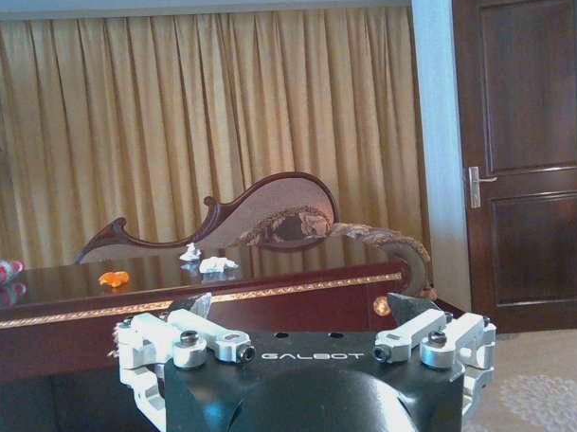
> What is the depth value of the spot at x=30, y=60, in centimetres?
259.4 cm
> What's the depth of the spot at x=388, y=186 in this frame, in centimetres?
305.2 cm
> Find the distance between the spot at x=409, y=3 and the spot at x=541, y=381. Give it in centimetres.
274.5 cm
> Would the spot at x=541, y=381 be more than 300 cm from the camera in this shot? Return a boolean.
false
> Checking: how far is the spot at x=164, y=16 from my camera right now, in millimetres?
2717 mm
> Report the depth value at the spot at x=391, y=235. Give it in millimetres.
1617 mm
